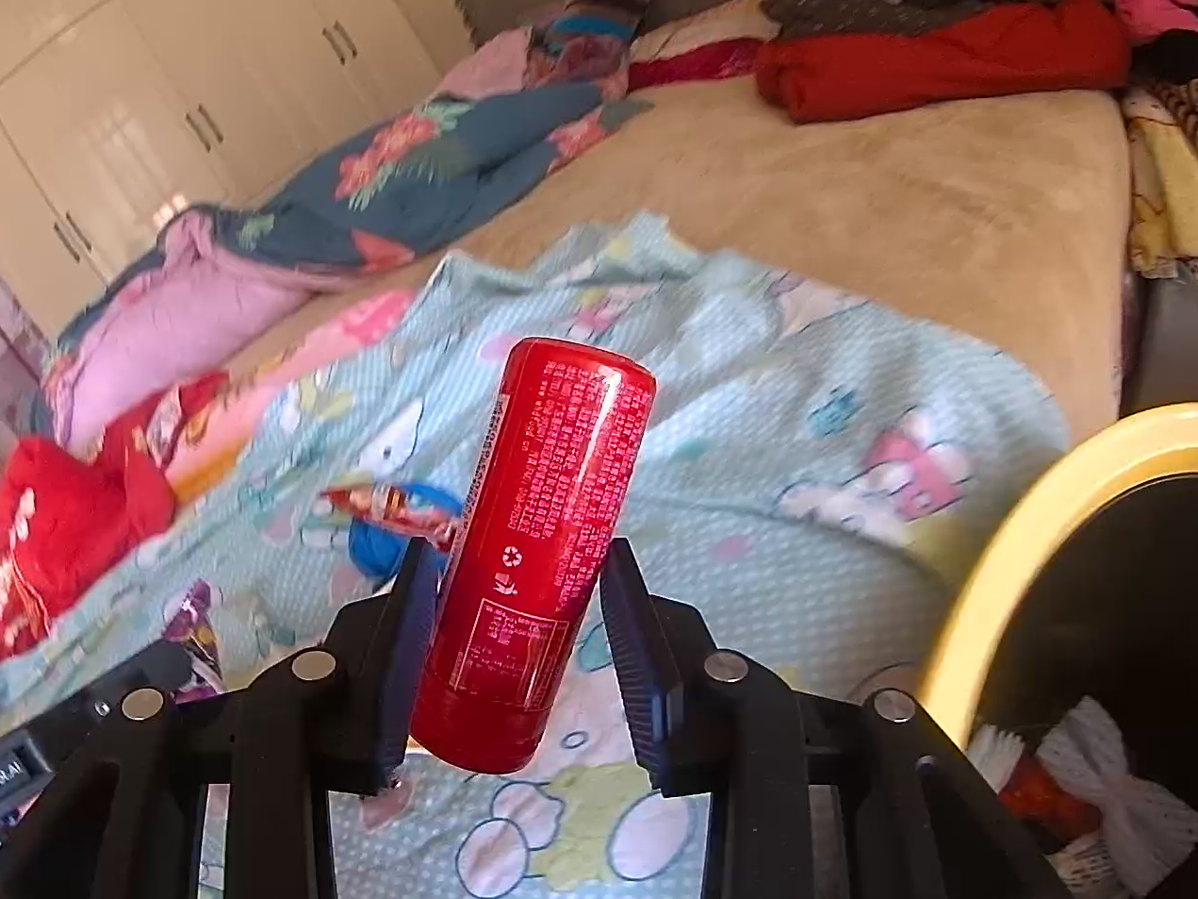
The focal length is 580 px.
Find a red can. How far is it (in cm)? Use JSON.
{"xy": [562, 442], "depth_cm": 11.0}
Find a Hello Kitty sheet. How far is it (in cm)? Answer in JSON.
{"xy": [834, 451], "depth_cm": 22.6}
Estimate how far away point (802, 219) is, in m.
0.42
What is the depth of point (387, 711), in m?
0.07
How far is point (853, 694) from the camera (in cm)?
16.3
